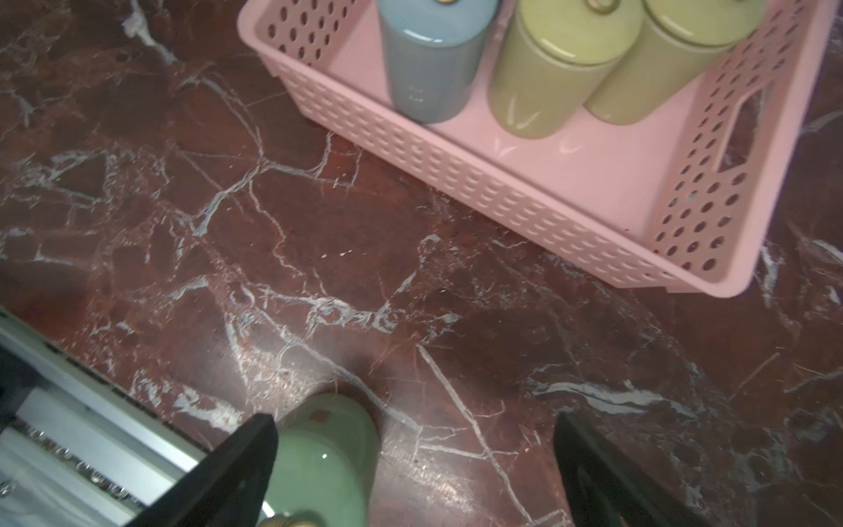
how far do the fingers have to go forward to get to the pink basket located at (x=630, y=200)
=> 7.6 in
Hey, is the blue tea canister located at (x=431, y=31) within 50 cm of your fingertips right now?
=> yes
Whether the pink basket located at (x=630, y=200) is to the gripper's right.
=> yes
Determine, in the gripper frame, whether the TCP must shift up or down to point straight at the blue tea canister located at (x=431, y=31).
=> up
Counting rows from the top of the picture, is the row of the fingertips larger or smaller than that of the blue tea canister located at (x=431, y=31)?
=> larger
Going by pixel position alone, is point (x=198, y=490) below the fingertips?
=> yes
